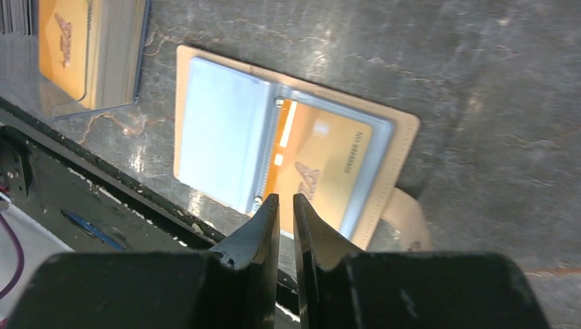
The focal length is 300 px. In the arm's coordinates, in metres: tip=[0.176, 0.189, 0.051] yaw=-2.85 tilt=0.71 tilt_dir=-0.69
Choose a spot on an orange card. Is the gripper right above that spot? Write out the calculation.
Orange card: pixel (321, 164)
Where the gripper would land: (312, 177)
Offset right in the image ≈ 0.006 m
Offset up in the image ≈ 0.009 m
Image right, in the arm's axes = (cos(yaw), sin(yaw)) = (cos(-2.85), sin(-2.85)) = (-0.958, -0.287)
Image up, in the arm's axes = (-sin(yaw), cos(yaw)) = (0.287, -0.958)
Move = offset right × image right + offset up × image up = 0.006 × (-0.958, -0.287) + 0.009 × (0.287, -0.958) = (-0.003, -0.010) m
New position = tip + move = (0.176, 0.189) + (-0.003, -0.010) = (0.173, 0.179) m
Distance to move = √((-0.003)² + (-0.010)²) = 0.010 m
Lined up (within 0.02 m)? 0.010 < 0.02, so yes
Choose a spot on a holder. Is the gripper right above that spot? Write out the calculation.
Holder: pixel (401, 137)
Where the gripper would land: (312, 177)
Offset right in the image ≈ 0.047 m
Offset up in the image ≈ 0.028 m
Image right, in the arm's axes = (cos(yaw), sin(yaw)) = (cos(-2.85), sin(-2.85)) = (-0.958, -0.287)
Image up, in the arm's axes = (-sin(yaw), cos(yaw)) = (0.287, -0.958)
Move = offset right × image right + offset up × image up = 0.047 × (-0.958, -0.287) + 0.028 × (0.287, -0.958) = (-0.037, -0.040) m
New position = tip + move = (0.176, 0.189) + (-0.037, -0.040) = (0.139, 0.149) m
Distance to move = √((-0.037)² + (-0.040)²) = 0.054 m
Lined up (within 0.02 m)? 0.054 ≥ 0.02, so no
